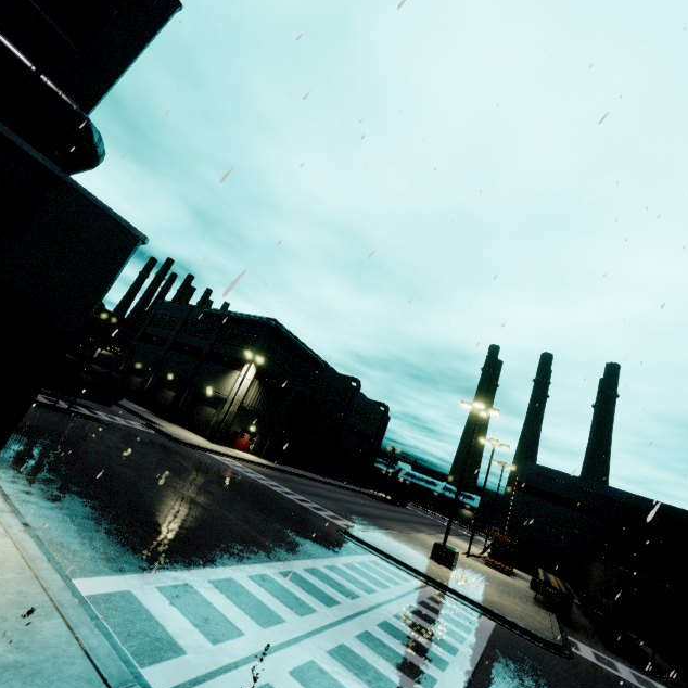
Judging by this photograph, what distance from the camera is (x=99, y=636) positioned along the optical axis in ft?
15.4

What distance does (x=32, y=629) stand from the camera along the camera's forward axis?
440 centimetres

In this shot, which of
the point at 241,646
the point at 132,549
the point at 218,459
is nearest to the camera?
the point at 241,646

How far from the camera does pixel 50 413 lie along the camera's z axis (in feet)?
62.4

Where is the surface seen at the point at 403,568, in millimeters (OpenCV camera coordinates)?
(2861, 10929, 16806)

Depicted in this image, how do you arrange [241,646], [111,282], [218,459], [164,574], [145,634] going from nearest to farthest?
[111,282] → [145,634] → [241,646] → [164,574] → [218,459]

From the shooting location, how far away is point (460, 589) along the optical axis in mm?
16305

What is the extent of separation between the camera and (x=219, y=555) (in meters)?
9.74

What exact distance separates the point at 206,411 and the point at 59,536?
109ft

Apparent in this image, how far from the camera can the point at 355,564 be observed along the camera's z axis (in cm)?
1430

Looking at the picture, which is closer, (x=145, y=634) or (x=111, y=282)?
(x=111, y=282)

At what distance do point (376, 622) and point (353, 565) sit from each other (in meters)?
4.66

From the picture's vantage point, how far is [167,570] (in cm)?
778

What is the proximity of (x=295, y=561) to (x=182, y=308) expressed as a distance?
149ft

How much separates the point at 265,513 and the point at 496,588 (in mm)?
14717

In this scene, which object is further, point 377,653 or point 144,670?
point 377,653

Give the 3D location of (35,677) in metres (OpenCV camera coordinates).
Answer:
(-3.40, 3.69, 3.81)

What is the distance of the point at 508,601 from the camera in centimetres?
1805

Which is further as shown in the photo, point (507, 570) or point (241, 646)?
point (507, 570)

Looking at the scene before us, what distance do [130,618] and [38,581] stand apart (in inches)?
60.6

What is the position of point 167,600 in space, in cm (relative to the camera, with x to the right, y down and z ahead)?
(-340, 496, 666)

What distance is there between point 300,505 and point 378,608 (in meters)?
12.9

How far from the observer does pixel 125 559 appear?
750 centimetres
